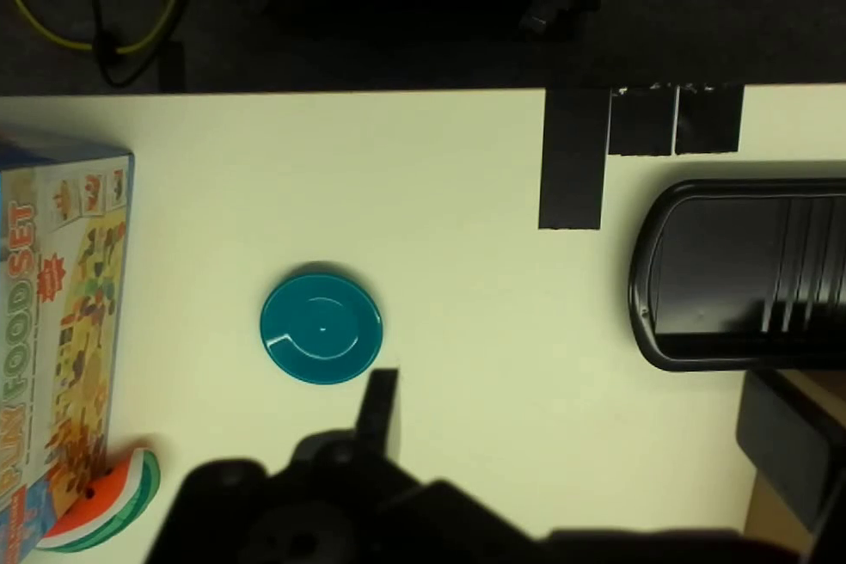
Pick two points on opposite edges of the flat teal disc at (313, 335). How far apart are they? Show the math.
True span ≈ 9.8 cm
Edges: (281, 368), (362, 286)
Span in pixels = √((362 - 281)² + (368 - 286)²) = 115 px
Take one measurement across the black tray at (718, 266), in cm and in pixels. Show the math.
True span ≈ 15.0 cm
Edges: (791, 179), (794, 368)
Span in pixels = √((794 - 791)² + (368 - 179)²) = 189 px
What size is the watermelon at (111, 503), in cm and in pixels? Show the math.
True span ≈ 10.9 cm
Edges: (56, 552), (158, 462)
Span in pixels = √((158 - 56)² + (552 - 462)²) = 136 px
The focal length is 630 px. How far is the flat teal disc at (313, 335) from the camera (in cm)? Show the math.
Distance = focal length · true span / span in pixels = 630 · 9.8 / 115 = 53.7 cm
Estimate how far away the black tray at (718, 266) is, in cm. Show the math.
Distance = focal length · true span / span in pixels = 630 · 15.0 / 189 = 50.0 cm
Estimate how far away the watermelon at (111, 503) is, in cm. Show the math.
Distance = focal length · true span / span in pixels = 630 · 10.9 / 136 = 50.5 cm
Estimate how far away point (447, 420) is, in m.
0.553
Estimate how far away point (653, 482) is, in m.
0.579
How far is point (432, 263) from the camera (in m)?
0.511
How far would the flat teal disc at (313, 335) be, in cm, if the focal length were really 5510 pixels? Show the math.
Distance = focal length · true span / span in pixels = 5510 · 9.8 / 115 = 469.5 cm
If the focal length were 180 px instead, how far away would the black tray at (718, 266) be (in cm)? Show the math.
Distance = focal length · true span / span in pixels = 180 · 15.0 / 189 = 14.3 cm
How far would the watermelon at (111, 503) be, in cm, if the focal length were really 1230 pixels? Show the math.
Distance = focal length · true span / span in pixels = 1230 · 10.9 / 136 = 98.6 cm
